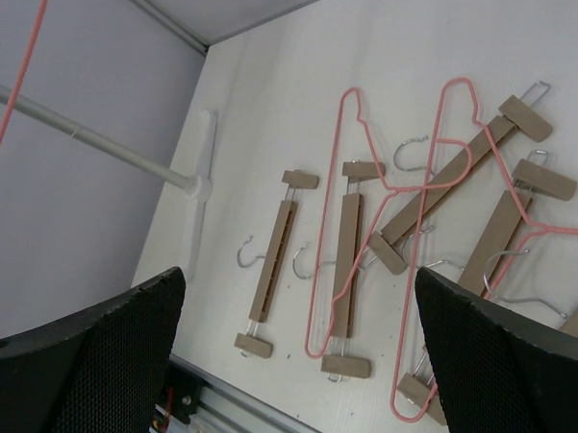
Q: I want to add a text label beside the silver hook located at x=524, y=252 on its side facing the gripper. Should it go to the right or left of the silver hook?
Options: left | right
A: left
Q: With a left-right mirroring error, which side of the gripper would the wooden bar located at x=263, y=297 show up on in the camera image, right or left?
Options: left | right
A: right
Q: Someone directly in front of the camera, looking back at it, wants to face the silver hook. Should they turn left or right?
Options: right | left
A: left
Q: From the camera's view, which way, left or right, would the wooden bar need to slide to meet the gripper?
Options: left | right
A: right
